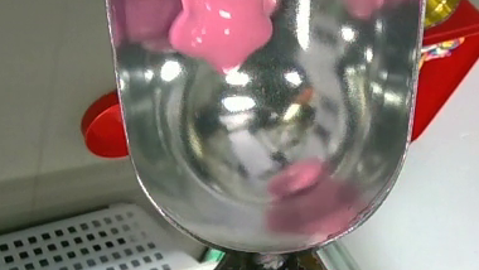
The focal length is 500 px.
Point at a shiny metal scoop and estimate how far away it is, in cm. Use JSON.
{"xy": [266, 153], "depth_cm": 10.8}
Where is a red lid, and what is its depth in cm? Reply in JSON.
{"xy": [101, 126], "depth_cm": 35.7}
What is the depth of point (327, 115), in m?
0.108
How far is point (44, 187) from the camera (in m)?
0.385
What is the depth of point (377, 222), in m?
0.819
